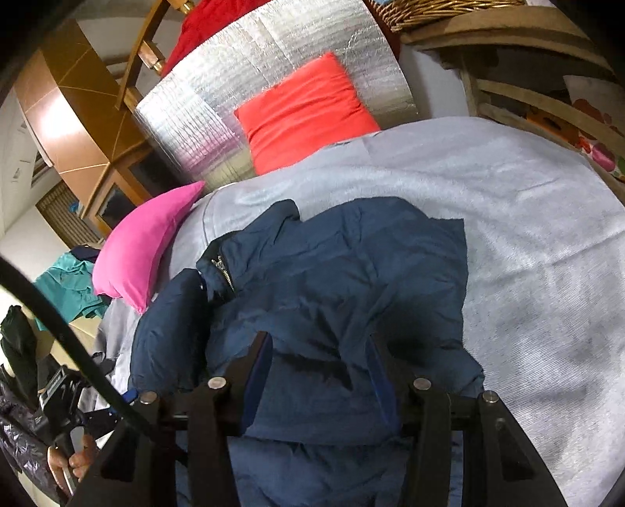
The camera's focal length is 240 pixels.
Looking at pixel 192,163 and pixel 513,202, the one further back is pixel 192,163.
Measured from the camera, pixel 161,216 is 20.3 in away.
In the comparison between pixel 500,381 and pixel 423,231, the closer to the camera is pixel 500,381.
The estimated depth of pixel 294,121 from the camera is 23.9 in.
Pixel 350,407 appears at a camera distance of 4.9 in.
